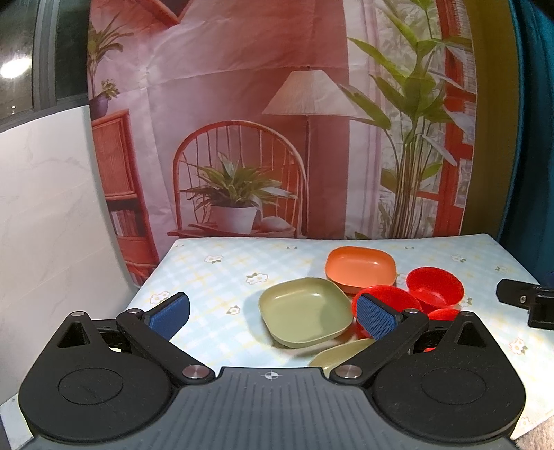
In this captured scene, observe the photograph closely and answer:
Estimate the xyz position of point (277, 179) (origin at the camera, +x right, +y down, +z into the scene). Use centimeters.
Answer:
(1.7, -15.1, 70.9)

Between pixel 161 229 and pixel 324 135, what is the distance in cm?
61.9

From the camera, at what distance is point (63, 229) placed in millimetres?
796

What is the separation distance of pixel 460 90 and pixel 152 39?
883 mm

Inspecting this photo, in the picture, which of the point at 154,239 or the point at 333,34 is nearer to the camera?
the point at 333,34

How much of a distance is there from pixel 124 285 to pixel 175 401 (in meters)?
1.305

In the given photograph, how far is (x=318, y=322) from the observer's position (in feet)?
1.378

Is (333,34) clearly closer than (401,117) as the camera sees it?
Yes

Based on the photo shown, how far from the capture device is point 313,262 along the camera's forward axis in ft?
1.937

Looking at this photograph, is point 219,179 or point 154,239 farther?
point 154,239

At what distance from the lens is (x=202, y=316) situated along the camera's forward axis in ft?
1.490

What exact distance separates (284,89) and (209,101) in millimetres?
206

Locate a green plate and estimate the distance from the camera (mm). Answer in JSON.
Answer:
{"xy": [304, 311], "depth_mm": 446}

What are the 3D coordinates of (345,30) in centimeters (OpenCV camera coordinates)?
(18.4, -50.7, 47.8)

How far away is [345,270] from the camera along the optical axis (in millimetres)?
542

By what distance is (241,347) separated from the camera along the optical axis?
0.389m

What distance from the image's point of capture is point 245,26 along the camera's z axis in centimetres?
50.8

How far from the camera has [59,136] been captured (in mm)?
684

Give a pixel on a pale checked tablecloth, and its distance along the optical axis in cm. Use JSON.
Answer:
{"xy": [221, 272], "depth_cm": 57.9}
